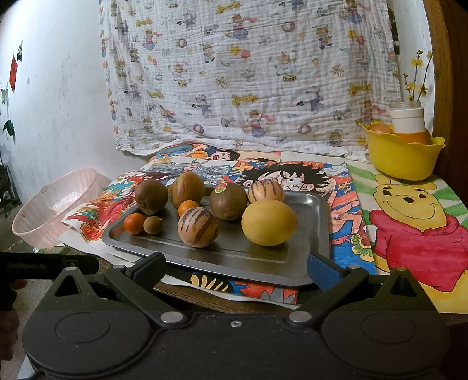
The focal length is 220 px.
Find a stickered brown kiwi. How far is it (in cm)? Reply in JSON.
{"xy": [229, 200], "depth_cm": 30.5}
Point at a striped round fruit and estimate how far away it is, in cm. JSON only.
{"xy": [199, 226], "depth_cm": 24.1}
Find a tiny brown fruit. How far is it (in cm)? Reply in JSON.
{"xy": [153, 224], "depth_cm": 29.0}
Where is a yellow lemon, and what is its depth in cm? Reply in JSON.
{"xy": [269, 222], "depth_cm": 23.5}
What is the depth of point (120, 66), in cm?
62.7
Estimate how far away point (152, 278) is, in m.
0.099
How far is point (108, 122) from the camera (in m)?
0.786
